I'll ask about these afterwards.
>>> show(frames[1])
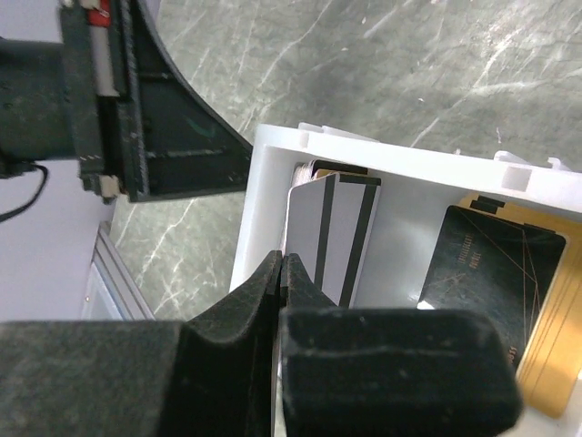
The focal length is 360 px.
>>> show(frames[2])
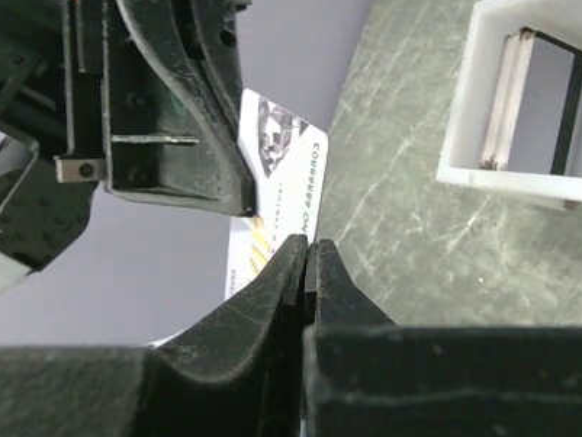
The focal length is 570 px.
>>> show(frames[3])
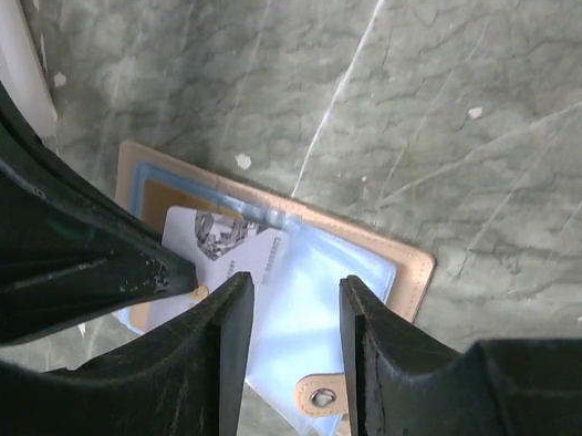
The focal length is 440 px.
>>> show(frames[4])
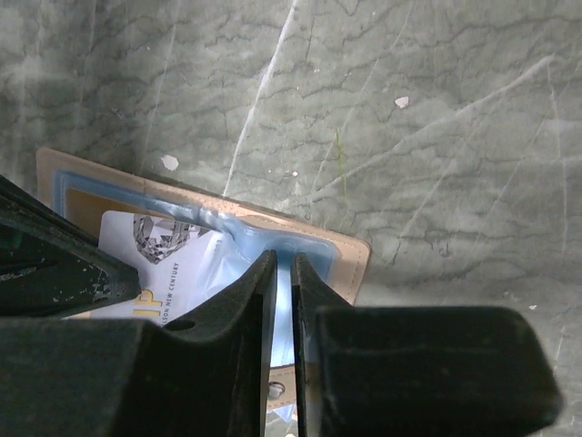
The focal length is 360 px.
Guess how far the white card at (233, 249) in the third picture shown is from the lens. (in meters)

0.197 meters

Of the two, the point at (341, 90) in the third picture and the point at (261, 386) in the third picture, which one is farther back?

The point at (261, 386) in the third picture

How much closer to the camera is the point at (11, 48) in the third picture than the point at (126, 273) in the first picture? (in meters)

0.275 meters

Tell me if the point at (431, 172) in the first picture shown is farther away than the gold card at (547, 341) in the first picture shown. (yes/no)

No

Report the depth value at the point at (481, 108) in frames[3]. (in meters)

0.151 meters

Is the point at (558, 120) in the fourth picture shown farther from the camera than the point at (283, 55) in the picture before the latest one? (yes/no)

No

